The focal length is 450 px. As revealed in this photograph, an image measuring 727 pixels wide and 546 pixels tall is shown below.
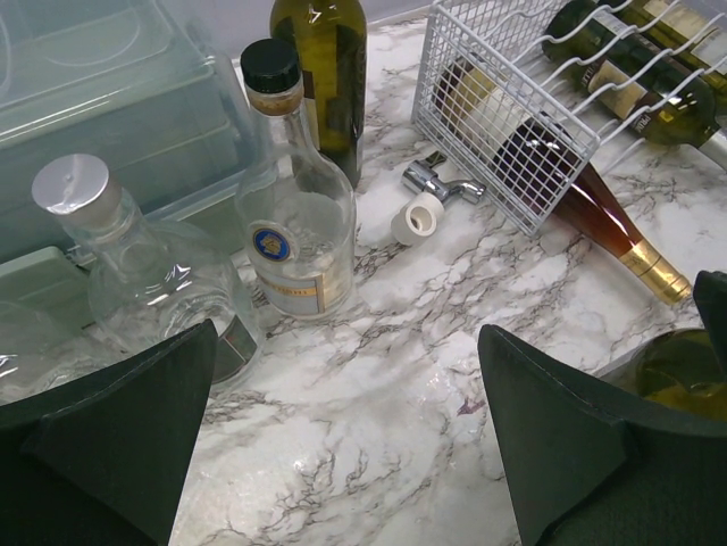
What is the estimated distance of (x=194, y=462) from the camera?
1.204ft

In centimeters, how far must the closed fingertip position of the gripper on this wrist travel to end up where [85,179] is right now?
14.2

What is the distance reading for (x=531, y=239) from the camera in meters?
0.473

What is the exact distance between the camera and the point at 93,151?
0.283 metres

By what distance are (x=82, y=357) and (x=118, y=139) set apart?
0.218 m

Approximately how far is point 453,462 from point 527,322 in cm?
15.1

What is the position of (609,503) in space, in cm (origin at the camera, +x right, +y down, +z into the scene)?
(3.9, 3.6, 7.0)

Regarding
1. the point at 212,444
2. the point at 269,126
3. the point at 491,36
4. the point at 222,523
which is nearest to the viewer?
the point at 269,126

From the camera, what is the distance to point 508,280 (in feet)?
1.480

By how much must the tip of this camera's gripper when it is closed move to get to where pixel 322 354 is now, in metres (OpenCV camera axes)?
(-0.035, 0.051, 0.262)

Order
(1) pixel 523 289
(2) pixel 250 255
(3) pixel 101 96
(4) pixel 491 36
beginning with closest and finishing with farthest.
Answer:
(3) pixel 101 96 → (2) pixel 250 255 → (1) pixel 523 289 → (4) pixel 491 36

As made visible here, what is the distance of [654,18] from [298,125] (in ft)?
1.702

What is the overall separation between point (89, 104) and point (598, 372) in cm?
44.3

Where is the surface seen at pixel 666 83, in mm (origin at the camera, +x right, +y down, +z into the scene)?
(327, -213, 482)

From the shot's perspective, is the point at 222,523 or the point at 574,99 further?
the point at 574,99

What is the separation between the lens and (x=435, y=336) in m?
0.422

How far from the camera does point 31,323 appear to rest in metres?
0.332

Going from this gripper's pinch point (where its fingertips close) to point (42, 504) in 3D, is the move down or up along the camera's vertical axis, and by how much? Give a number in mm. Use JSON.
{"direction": "down", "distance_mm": 17}

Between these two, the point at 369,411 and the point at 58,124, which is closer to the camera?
the point at 58,124

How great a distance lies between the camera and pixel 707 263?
1.539 feet

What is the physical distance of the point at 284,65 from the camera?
0.694ft

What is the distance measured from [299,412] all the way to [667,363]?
0.279m

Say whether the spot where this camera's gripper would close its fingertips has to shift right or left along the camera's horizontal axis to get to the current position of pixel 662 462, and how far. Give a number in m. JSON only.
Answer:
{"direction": "right", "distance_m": 0.045}

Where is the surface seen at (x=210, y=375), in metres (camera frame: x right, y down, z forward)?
(-0.050, 0.031, 0.143)

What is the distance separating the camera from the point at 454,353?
41.6cm

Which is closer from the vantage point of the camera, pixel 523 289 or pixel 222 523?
pixel 222 523

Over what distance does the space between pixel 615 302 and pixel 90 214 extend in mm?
451
